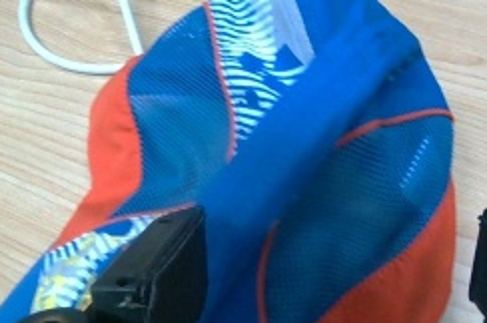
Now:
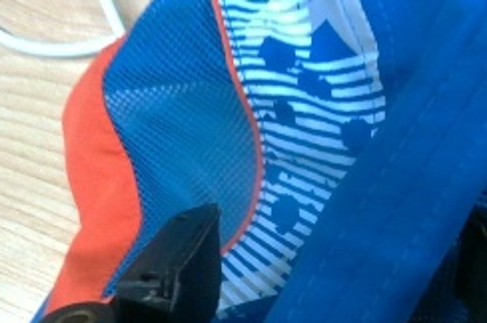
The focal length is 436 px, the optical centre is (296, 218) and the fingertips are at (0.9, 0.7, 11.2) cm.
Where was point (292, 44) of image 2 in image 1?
[261, 59]
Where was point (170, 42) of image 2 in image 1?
[178, 56]
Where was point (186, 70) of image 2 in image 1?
[188, 70]
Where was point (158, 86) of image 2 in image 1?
[167, 81]
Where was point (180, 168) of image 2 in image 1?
[176, 141]
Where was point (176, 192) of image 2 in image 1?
[171, 160]
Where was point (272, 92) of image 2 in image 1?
[245, 84]
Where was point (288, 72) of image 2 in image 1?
[257, 73]
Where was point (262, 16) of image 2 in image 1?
[244, 41]
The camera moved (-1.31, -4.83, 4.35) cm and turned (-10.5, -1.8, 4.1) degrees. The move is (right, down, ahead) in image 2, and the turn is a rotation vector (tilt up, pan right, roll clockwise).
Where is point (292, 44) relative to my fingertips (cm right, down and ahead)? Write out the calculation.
In image 1: (261, 59)
Lens distortion: small
Corrected for the turn = (261, 59) rotated by (10.5, 1.8, -4.1) degrees = (257, -36)
Disparity in y = -36 - 44 = -80 px
Pixels from centre = -36 - 218 = -254 px
Depth = (focal length * move down - pixels from centre * move ahead) / disparity = (436 * (-4.83) - (-254) * 4.35) / (-80) = (-2105.88 - (-1104.9)) / (-80) = -1000.98 / (-80) = 12.5 cm
Right of the camera = (x - centre x) * depth / focal length = (292 - 296) * 12.5 / 436 = -0.1 cm
Down from the camera = (y - centre y) * depth / focal length = (44 - 218) * 12.5 / 436 = -5.0 cm
From the fingertips = (right, down, depth) - fingertips = (-0.1, -5.0, 12.5) - (0.9, 0.7, 11.2) = (-1.0, -5.7, 1.3) cm
Between the fingers? no
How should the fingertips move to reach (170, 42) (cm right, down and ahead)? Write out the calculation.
In image 1: (178, 56)
Lens distortion: small
Corrected for the turn = (178, 56) rotated by (10.5, 1.8, -4.1) degrees = (168, -31)
Disparity in y = -31 - 42 = -73 px
Pixels from centre = -31 - 218 = -249 px
Depth = (focal length * move down - pixels from centre * move ahead) / disparity = (436 * (-4.83) - (-249) * 4.35) / (-73) = (-2105.88 - (-1083.15)) / (-73) = -1022.73 / (-73) = 14.0 cm
Right of the camera = (x - centre x) * depth / focal length = (170 - 296) * 14.0 / 436 = -4.0 cm
Down from the camera = (y - centre y) * depth / focal length = (42 - 218) * 14.0 / 436 = -5.7 cm
From the fingertips = (right, down, depth) - fingertips = (-4.0, -5.7, 14.0) - (0.9, 0.7, 11.2) = (-4.9, -6.4, 2.8) cm
Between the fingers? no
